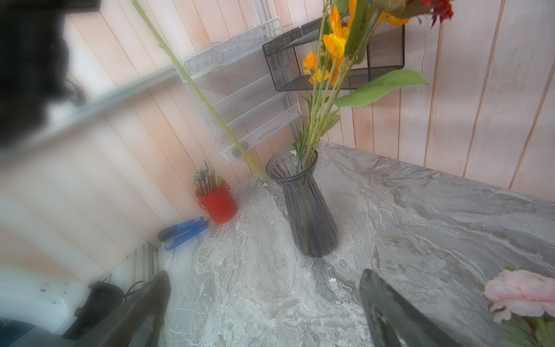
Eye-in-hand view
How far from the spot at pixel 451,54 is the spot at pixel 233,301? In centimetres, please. 64.1 cm
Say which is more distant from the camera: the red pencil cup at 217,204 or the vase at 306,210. the red pencil cup
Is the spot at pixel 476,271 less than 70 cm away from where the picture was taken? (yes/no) yes
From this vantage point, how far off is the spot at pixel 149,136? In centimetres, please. 63.1 cm
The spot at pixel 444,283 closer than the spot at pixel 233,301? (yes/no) yes
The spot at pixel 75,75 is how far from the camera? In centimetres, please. 51.6 cm
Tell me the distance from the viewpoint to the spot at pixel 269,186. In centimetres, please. 69.7 cm
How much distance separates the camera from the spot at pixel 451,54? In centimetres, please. 37.3 cm
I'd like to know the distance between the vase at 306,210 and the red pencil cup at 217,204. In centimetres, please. 32.6 cm
